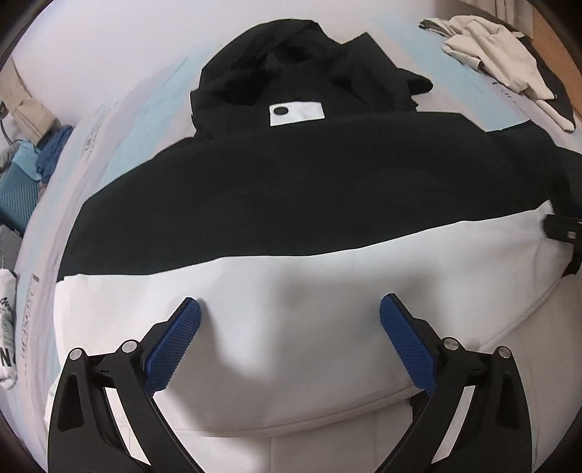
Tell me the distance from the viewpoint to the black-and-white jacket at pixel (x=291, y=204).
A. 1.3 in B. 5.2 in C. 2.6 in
B.
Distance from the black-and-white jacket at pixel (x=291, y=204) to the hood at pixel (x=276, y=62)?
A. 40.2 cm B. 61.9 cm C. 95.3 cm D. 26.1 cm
D.
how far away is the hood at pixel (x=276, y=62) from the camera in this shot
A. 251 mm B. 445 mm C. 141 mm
A.
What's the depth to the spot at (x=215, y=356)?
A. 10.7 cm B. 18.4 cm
A.
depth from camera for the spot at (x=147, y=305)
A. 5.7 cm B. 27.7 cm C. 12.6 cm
C.
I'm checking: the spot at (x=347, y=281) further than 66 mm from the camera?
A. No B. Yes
B.
